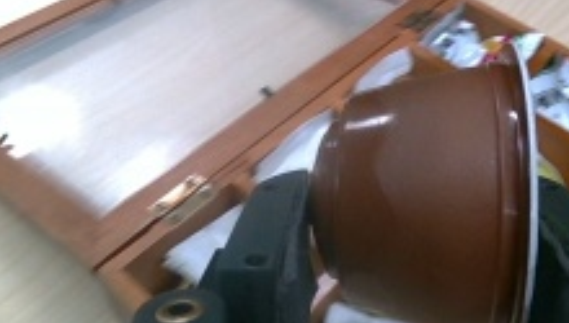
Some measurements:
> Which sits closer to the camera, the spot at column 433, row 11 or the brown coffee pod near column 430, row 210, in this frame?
the brown coffee pod near column 430, row 210
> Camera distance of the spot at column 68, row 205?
approx. 0.237 m
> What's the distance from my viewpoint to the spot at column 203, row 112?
approx. 0.324 m
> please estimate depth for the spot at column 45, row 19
approx. 0.355 m
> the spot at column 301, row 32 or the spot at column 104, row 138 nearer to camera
the spot at column 104, row 138
